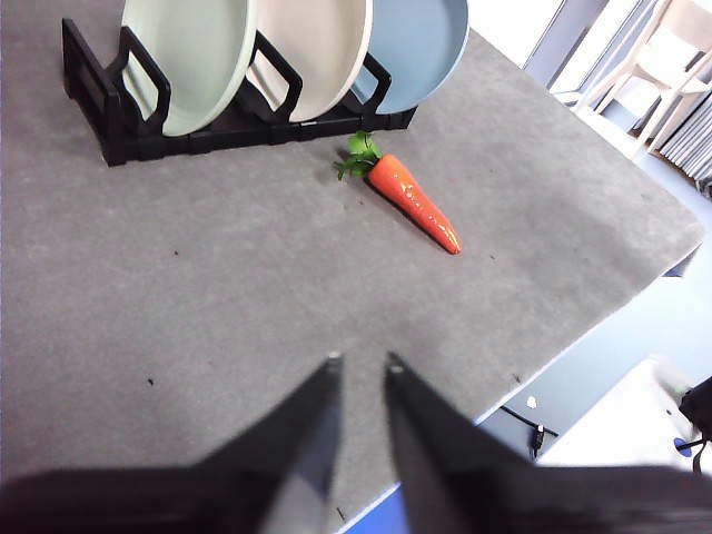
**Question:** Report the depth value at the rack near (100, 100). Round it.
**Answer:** The camera is 0.45 m from the rack near (100, 100).

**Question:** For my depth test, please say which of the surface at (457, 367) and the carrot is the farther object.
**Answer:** The more distant is the carrot.

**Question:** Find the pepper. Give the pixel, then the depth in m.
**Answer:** I can't spot any pepper.

